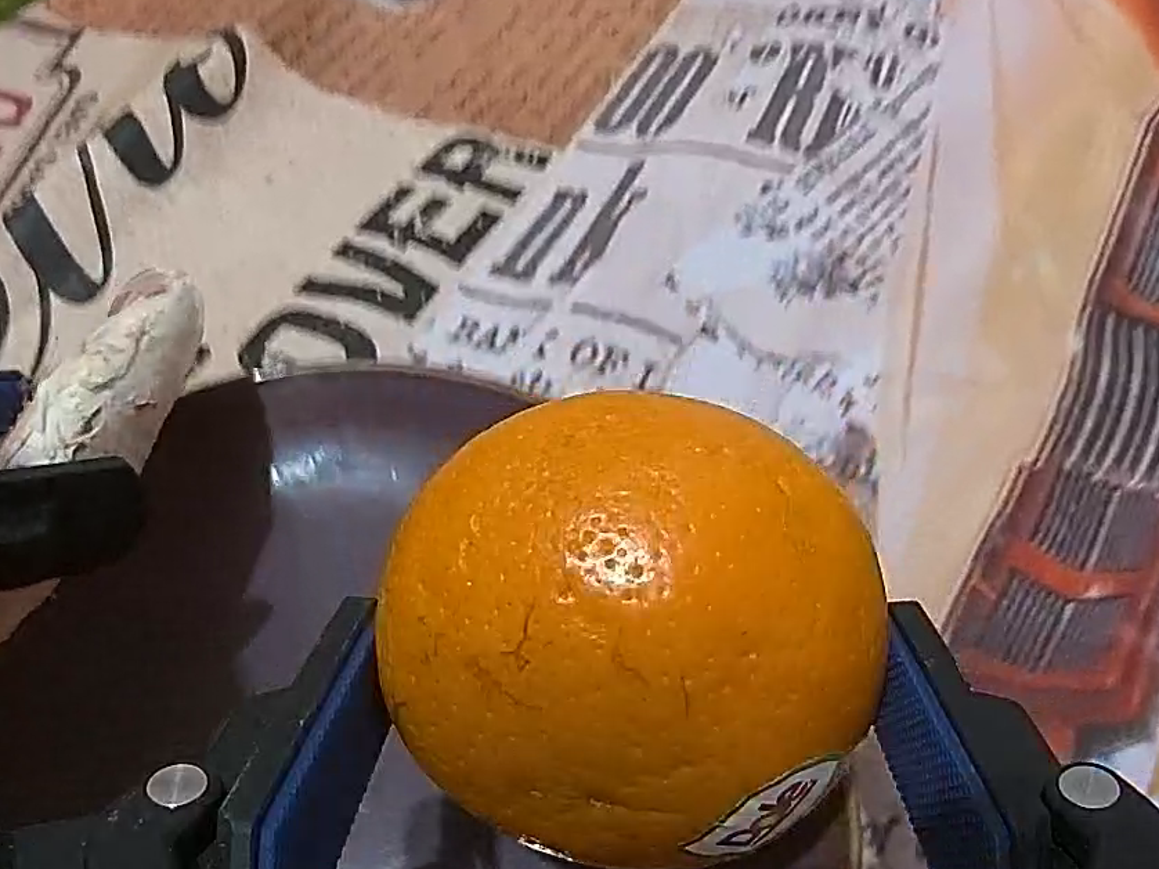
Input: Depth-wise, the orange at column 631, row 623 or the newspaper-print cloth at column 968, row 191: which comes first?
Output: The orange.
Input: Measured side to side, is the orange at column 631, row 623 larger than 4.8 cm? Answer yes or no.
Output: Yes.
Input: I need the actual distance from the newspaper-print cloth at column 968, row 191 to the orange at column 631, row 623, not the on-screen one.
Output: 199 mm.
